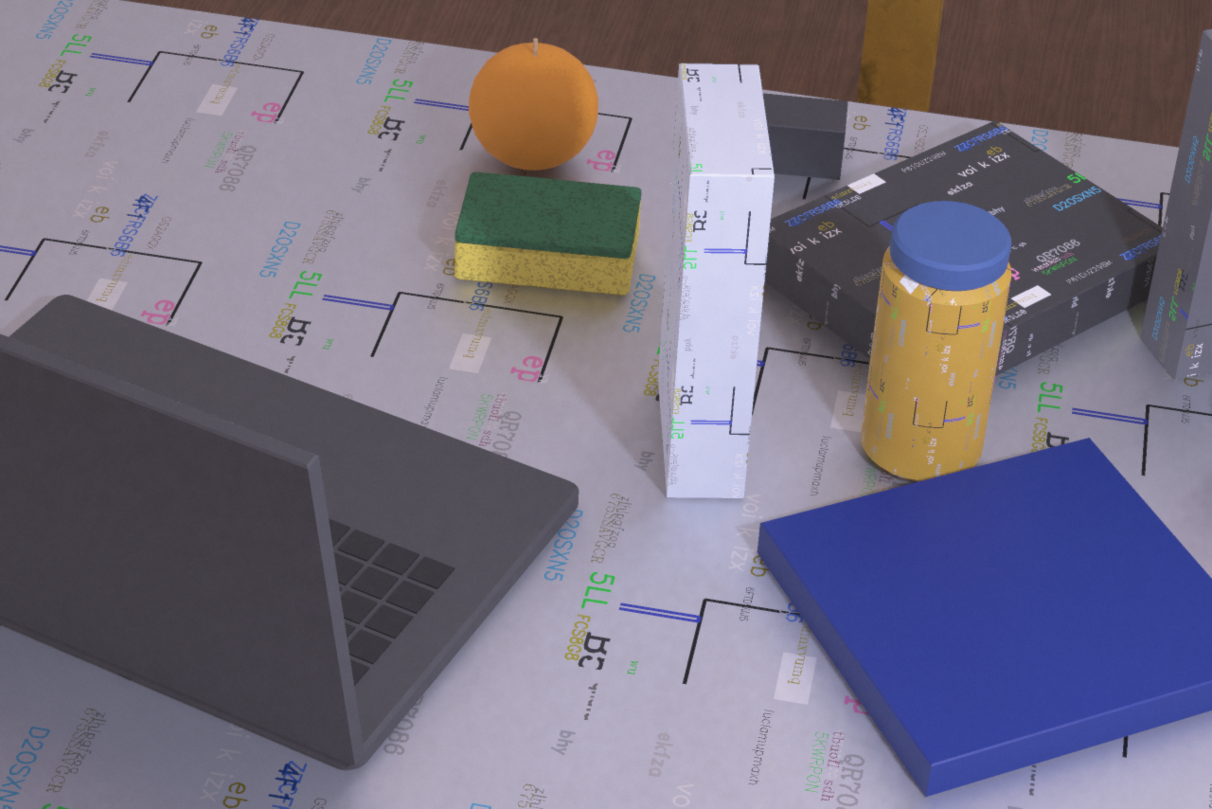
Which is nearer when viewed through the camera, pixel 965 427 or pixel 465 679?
pixel 465 679

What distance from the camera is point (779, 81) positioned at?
3.300m

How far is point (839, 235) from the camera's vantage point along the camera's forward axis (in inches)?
58.08

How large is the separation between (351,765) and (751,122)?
1.126 feet

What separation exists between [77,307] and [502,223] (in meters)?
0.228

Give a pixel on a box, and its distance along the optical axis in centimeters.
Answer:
[998, 171], 152.9 centimeters

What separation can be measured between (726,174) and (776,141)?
1.099 ft

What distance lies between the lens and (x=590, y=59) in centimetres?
332.3

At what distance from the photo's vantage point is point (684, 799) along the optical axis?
1.193 metres

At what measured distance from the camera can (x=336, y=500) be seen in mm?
1319

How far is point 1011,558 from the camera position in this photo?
129.3 cm

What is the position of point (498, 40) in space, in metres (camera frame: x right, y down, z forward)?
(-0.131, -0.443, 3.348)

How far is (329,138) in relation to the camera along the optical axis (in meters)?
1.582

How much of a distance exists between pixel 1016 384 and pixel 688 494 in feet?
0.655

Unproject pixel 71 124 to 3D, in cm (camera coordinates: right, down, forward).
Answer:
(-30.7, -16.1, 158.3)

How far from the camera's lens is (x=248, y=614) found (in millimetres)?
1146

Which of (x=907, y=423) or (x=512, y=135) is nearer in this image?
(x=907, y=423)

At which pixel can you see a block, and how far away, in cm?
(806, 134), 155.4 cm

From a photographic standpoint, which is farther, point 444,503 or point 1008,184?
point 1008,184
